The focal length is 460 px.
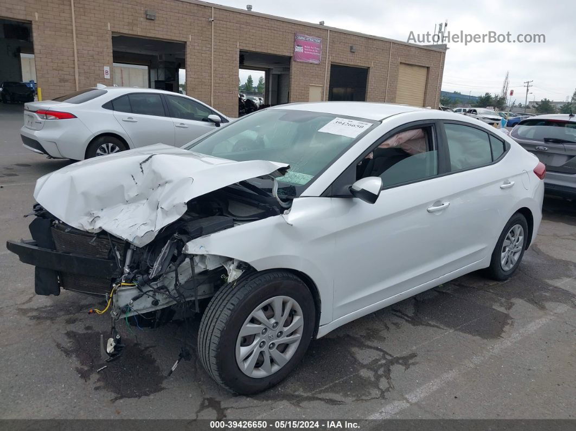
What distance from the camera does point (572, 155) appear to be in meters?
7.09

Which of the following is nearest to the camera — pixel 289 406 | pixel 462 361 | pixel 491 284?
pixel 289 406

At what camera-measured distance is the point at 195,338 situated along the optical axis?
11.1 feet

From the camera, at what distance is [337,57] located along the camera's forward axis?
24266 mm

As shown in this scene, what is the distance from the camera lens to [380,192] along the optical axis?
319 cm

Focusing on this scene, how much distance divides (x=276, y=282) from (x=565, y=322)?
2.86 meters

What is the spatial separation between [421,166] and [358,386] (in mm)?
1731

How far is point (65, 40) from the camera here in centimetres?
1642

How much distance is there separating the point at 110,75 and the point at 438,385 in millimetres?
17747

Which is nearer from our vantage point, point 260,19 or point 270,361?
point 270,361

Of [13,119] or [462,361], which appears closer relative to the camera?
[462,361]

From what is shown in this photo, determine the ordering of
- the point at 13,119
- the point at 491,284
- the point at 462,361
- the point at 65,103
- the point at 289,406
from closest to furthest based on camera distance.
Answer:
the point at 289,406 < the point at 462,361 < the point at 491,284 < the point at 65,103 < the point at 13,119

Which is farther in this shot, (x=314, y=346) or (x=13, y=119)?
(x=13, y=119)

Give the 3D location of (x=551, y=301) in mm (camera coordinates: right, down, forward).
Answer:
(2513, 821, 4387)

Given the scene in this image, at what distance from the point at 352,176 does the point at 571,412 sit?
198 centimetres

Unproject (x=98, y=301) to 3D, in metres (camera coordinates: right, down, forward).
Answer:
(-1.57, 0.71, 3.82)

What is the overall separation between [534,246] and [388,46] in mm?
22715

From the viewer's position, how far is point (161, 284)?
2607 mm

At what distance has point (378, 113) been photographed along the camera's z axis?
142 inches

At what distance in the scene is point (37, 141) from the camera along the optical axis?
309 inches

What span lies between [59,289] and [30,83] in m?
35.2

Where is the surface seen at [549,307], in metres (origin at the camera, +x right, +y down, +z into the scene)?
(2.41, 0.85, 4.26)

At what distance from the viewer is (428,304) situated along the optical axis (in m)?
4.20
